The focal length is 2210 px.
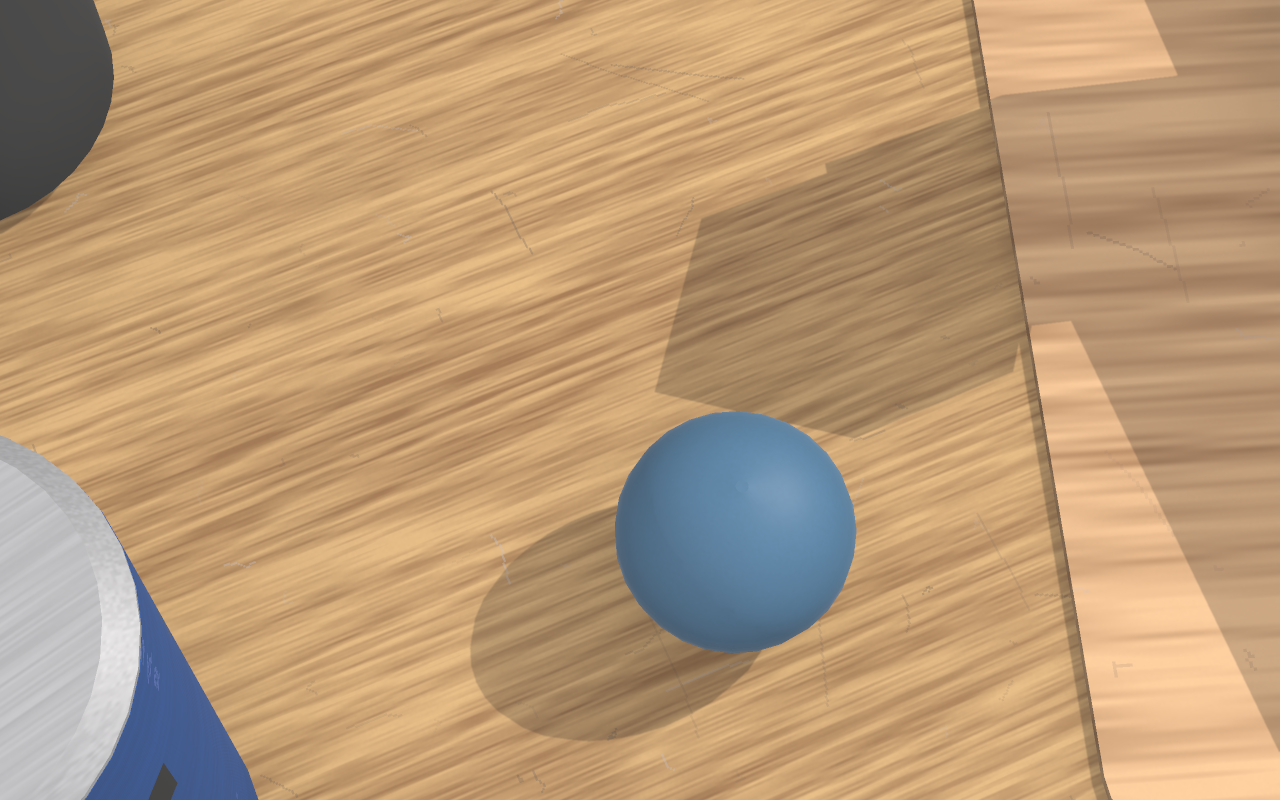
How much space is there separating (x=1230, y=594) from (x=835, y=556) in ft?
0.269

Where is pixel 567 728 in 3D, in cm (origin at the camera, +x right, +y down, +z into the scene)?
(-1.3, 5.9, 39.9)

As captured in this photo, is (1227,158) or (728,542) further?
(1227,158)

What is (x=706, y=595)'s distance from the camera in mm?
374

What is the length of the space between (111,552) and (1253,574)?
222mm

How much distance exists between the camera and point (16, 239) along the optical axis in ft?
1.439

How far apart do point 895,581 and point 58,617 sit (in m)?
0.180

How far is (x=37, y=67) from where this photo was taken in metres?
0.407

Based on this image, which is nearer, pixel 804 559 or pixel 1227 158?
pixel 804 559

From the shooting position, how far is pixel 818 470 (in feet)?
1.249

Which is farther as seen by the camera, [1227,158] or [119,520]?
[1227,158]

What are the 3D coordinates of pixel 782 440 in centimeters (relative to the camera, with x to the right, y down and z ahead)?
(2.5, 0.7, 38.1)

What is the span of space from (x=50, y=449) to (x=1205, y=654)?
21.9 centimetres

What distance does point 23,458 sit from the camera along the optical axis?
29.0cm

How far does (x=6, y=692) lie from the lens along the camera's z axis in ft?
0.901

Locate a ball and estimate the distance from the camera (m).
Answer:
[735, 532], 0.371 m

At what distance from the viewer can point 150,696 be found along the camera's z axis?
28.8cm

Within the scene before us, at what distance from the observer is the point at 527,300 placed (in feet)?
1.427
